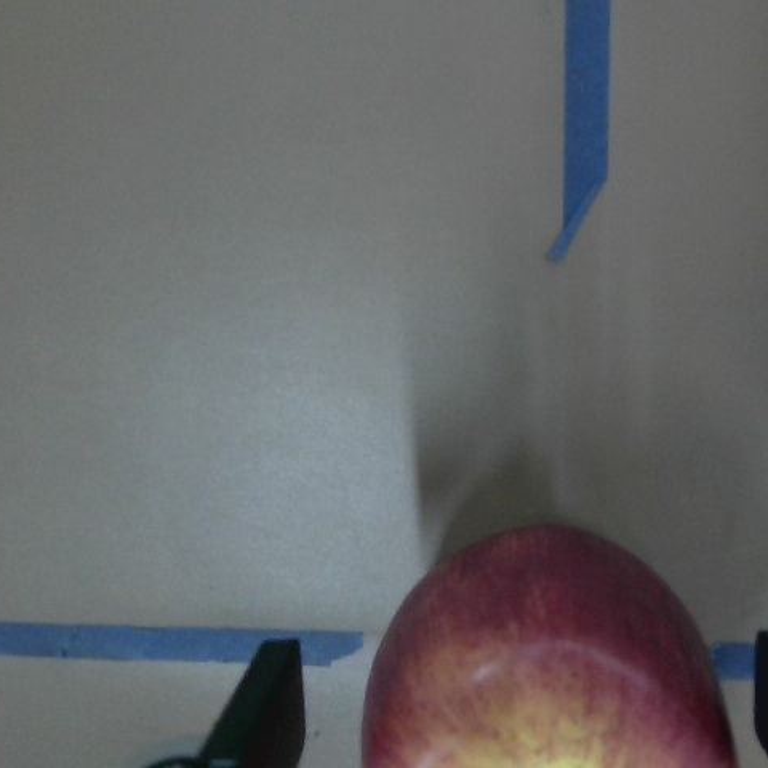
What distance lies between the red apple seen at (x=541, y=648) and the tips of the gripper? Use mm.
Approx. 32 millimetres.
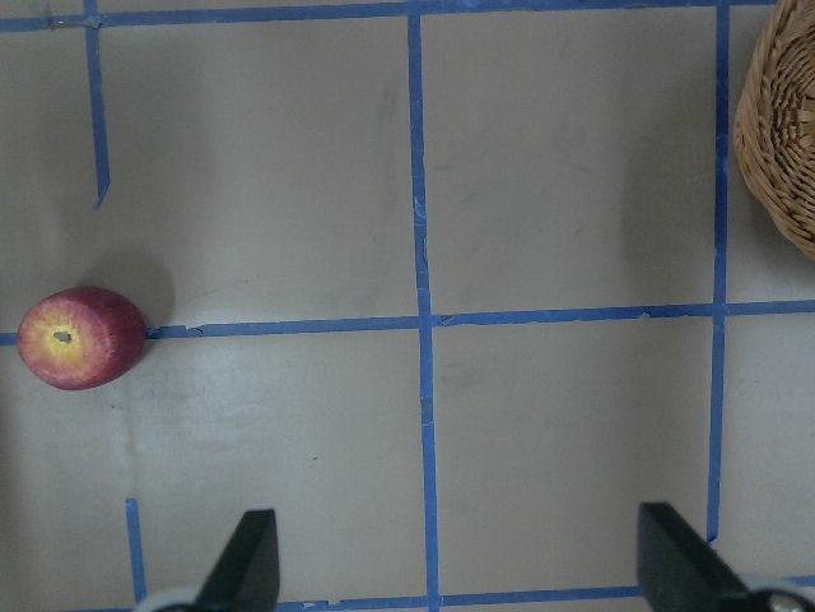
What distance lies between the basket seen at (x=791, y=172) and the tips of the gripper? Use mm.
Approx. 429 millimetres.
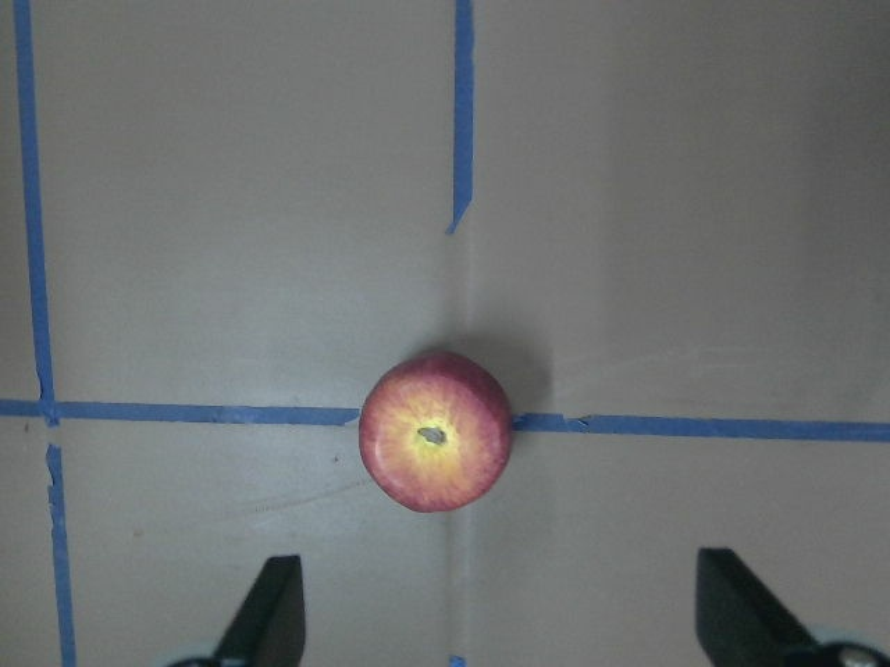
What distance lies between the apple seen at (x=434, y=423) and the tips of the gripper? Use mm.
Approx. 130 millimetres.
